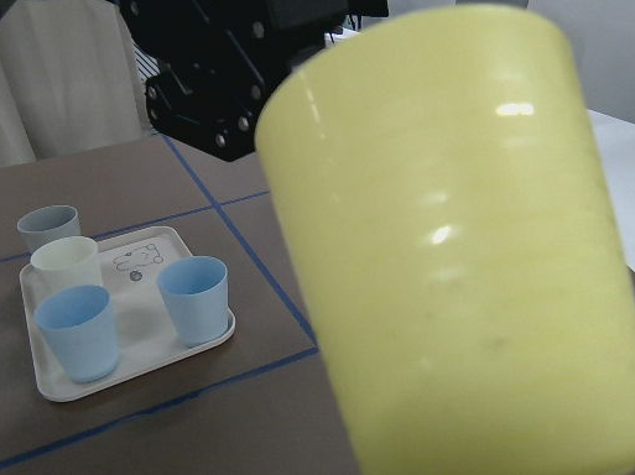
Any idea how far point (141,38) is from the cup located at (470,259)? No need to be exact.

7 inches

Relative to point (436,266), how far back does point (41,170) sit? No need to be exact.

40 inches

